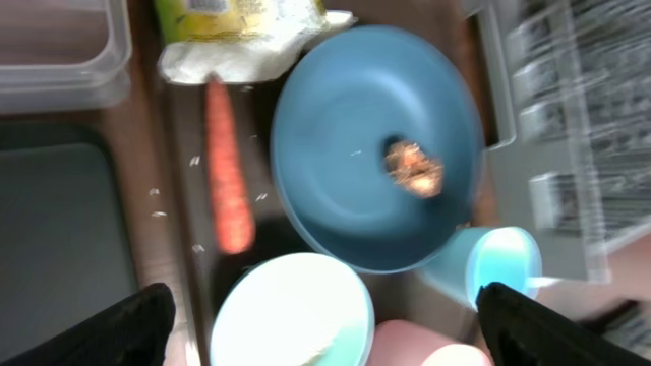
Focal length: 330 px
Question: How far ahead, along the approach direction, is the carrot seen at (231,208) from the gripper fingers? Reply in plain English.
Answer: Counting only the direction the gripper points, the carrot seen at (231,208) is ahead of the jaw tips by 0.137m.

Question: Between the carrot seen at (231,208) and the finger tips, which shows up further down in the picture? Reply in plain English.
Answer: In the picture, the finger tips appear further down.

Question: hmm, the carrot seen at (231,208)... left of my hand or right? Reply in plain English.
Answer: Compared with the jaws, the carrot seen at (231,208) is off to the left.

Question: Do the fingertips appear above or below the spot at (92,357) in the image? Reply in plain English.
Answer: In the image, the fingertips are above the spot at (92,357).

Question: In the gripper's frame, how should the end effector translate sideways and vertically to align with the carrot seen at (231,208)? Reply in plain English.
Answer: Aligning the claw with the carrot seen at (231,208) in the gripper's own frame takes 0.070m to the left and 0.050m down.

